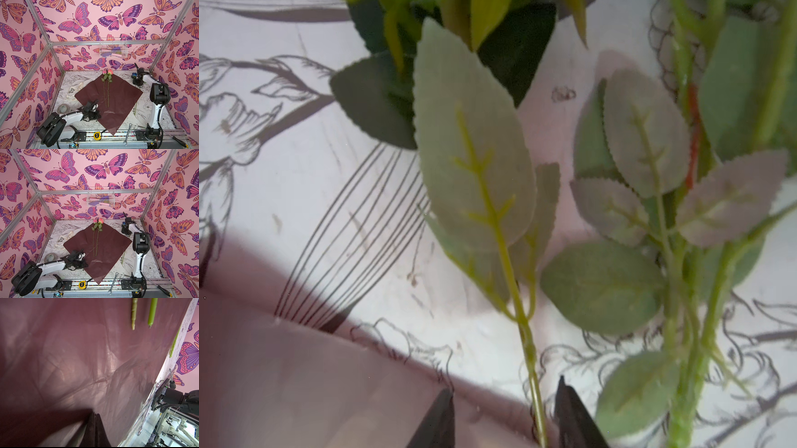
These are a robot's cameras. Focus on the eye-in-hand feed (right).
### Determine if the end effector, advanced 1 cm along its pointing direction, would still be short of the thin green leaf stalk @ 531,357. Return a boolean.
True

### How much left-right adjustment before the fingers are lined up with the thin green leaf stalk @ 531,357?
Right by 1.1 cm

